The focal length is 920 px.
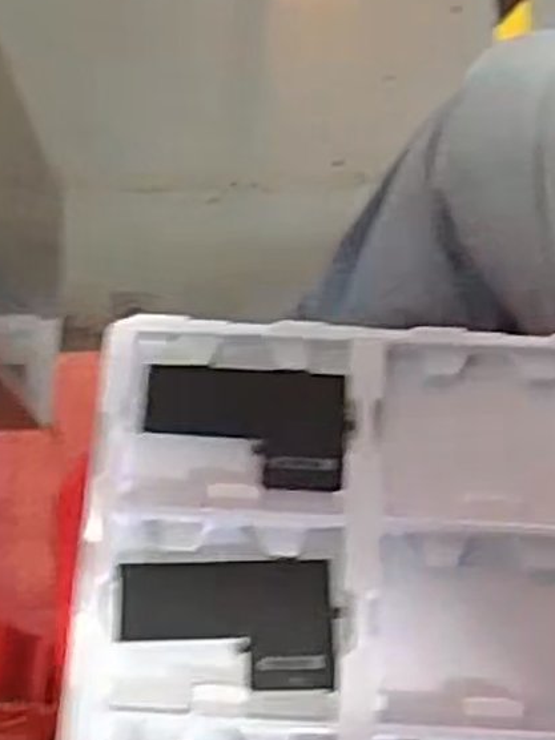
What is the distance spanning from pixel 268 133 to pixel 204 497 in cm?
77.5

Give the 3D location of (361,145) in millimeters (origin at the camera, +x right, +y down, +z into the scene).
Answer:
(105, -276, 1180)

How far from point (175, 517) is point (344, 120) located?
80.5cm

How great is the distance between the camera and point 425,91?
1161 millimetres

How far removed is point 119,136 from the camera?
3.671 ft

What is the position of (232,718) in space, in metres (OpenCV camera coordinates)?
(-0.022, 0.167, 0.425)

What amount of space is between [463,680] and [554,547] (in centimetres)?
8.2

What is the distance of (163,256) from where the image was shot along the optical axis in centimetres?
116.8

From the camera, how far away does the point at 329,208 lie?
120.2cm

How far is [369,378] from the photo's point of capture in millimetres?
495

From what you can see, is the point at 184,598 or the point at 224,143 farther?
the point at 224,143

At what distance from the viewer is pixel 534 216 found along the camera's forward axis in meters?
0.552

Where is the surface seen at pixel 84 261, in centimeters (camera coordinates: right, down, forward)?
(-23.3, -12.9, 113.3)

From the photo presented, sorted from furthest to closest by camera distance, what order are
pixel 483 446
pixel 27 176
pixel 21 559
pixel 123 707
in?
pixel 27 176 > pixel 21 559 > pixel 483 446 > pixel 123 707

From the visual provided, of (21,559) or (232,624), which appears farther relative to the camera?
(21,559)

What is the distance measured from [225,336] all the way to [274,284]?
0.710 m

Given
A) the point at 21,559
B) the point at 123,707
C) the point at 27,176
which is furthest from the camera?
the point at 27,176

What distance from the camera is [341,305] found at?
724 millimetres

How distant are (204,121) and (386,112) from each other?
8.80 inches

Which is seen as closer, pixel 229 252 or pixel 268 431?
pixel 268 431

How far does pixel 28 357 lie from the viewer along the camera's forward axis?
50.4 centimetres

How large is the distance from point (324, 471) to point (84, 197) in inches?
29.20

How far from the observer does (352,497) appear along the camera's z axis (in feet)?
1.544
